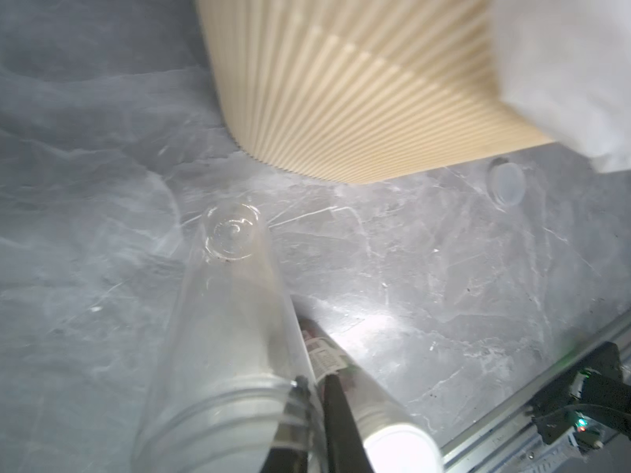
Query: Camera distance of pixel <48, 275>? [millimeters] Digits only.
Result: 218
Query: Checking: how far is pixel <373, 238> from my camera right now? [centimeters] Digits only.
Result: 30.6
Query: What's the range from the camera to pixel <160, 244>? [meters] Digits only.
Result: 0.242
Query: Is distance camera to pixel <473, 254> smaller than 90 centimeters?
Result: yes
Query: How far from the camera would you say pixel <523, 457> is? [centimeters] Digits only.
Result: 37.5
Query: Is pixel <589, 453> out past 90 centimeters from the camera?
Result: no
